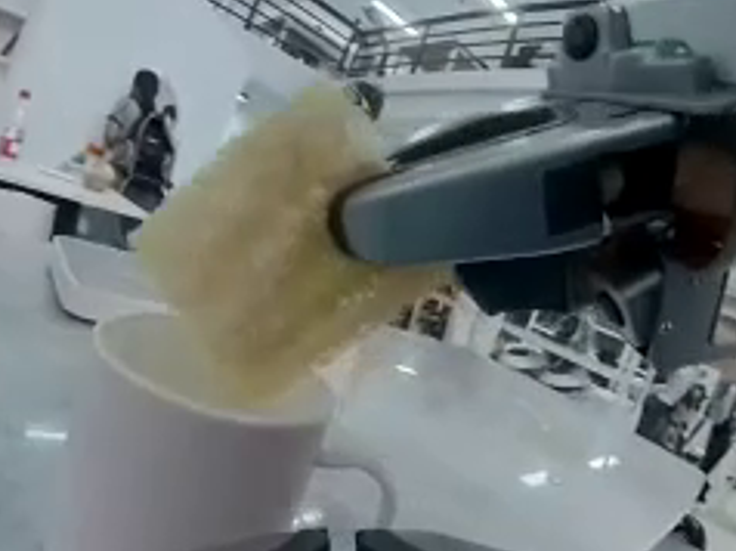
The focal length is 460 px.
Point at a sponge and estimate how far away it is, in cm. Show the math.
Pixel: (267, 224)
Edge pixels: (225, 151), (354, 340)
Span in pixels = √((354 − 225)² + (340 − 151)²) = 229 px
Physical span ≈ 6.4 cm
Distance from the camera = focal length × physical span / span in pixels = 460 × 6.4 / 229 = 12.9 cm
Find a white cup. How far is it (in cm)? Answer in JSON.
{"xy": [171, 472], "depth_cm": 12.4}
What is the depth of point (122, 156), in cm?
251.4
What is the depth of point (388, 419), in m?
0.444
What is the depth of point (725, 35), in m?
0.106
